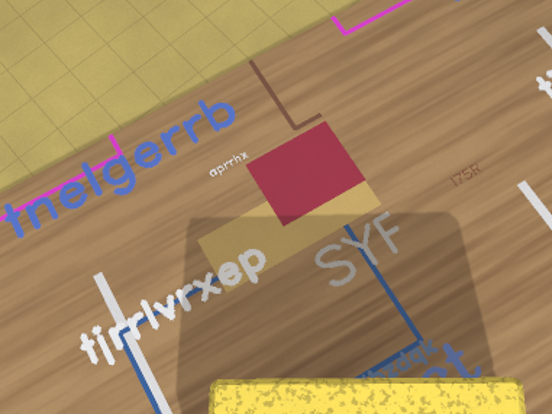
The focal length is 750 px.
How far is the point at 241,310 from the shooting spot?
262 mm

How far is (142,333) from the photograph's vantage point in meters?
0.26

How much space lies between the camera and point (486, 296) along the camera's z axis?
9.98 inches

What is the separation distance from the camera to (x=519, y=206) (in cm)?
26.5

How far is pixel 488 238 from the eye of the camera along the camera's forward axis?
10.29 inches

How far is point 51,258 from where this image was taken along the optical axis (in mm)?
278

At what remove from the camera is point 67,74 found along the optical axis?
0.31 m

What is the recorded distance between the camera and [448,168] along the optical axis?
0.898ft
